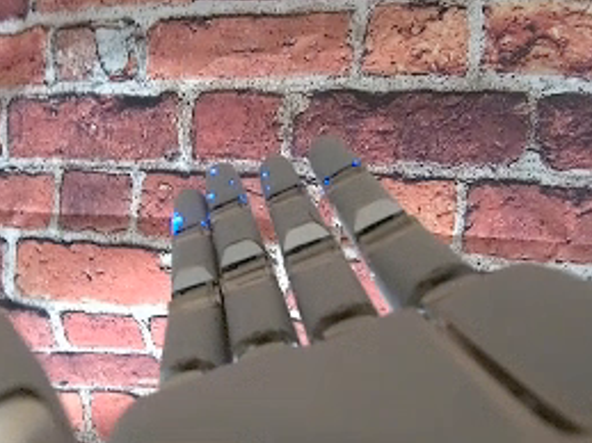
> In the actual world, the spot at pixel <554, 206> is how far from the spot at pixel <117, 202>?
about 0.372 m
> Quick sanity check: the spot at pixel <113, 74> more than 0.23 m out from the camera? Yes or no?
yes
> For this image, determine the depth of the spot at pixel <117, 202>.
about 0.473 m
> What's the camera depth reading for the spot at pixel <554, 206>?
about 0.458 m
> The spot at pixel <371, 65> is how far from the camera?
about 0.466 m
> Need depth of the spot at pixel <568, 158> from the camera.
about 0.461 m
